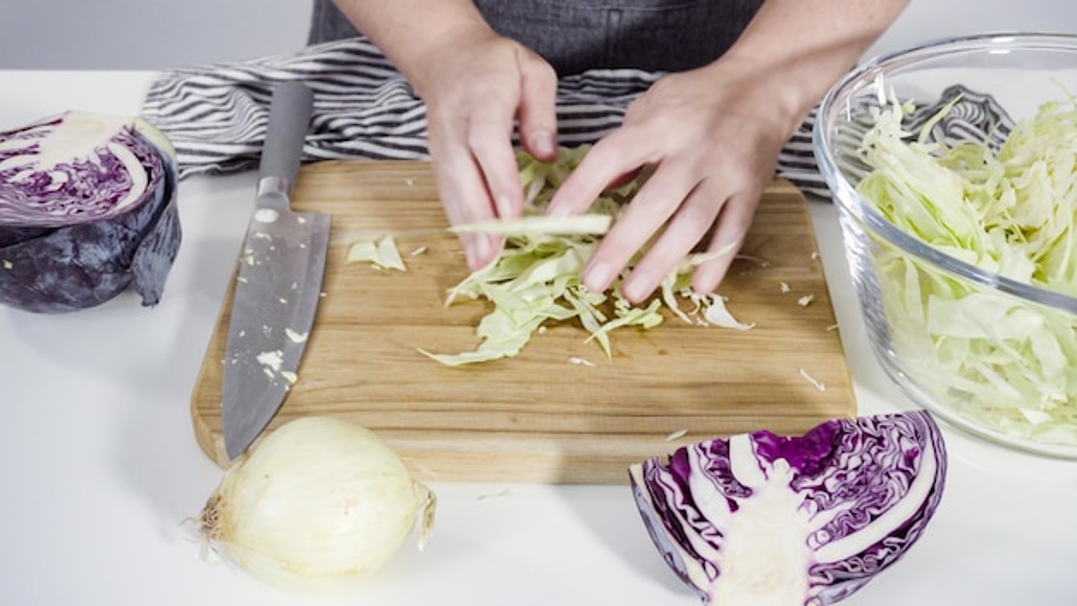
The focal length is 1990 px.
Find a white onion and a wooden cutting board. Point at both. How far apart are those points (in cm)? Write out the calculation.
White onion: at (315, 505), depth ≈ 102.6 cm
Wooden cutting board: at (547, 374), depth ≈ 117.3 cm
Offset across the image ≈ 13.6 cm
Depth offset = 117.3 - 102.6 = 14.7 cm
Distance = sqrt(offset across the image^2 + depth offset^2) = sqrt(13.6^2 + 14.7^2) = 20.0 cm
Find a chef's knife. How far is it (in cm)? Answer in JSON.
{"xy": [272, 283], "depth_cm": 122.3}
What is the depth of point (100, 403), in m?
1.171
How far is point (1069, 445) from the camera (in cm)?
112.0
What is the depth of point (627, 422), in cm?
113.7
